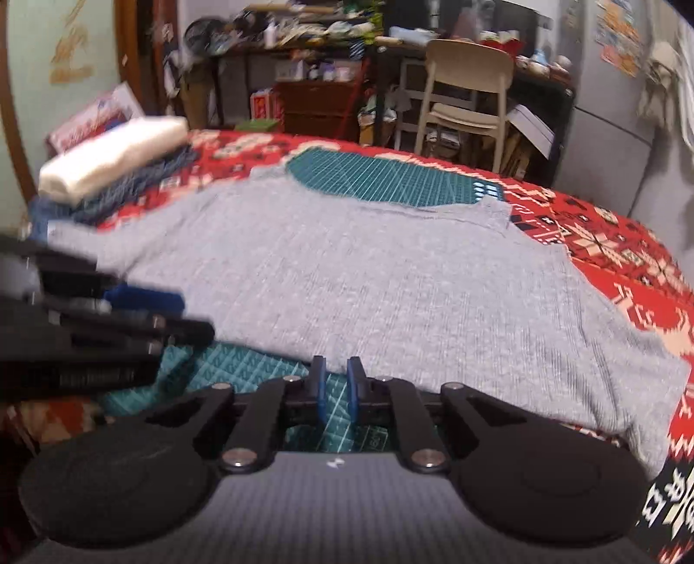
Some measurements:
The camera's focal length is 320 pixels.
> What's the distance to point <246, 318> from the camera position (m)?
0.20 m
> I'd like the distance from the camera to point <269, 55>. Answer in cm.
162 cm
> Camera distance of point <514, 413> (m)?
0.07 m
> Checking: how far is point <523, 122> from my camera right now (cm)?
120 cm
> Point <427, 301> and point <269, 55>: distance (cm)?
207 cm
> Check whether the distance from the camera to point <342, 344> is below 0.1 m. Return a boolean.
false
